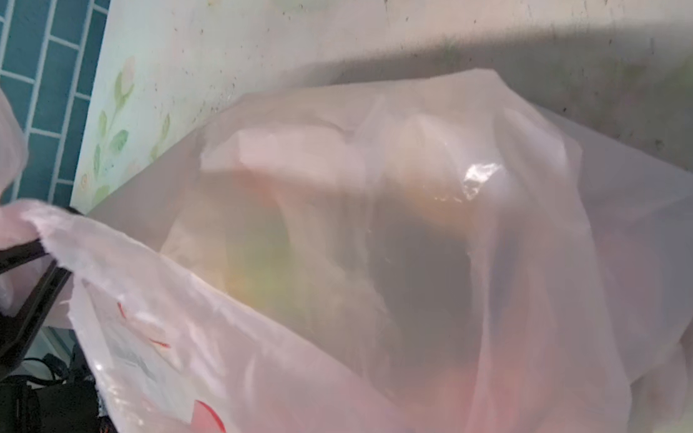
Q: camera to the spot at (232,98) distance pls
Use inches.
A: 16.1
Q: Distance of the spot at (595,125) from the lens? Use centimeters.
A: 18.8
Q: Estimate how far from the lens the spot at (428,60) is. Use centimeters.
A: 26.0
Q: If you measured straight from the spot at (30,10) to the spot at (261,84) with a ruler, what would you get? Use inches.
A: 18.4
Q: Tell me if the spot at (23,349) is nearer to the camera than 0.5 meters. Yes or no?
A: Yes
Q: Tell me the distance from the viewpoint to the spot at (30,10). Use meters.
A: 0.651
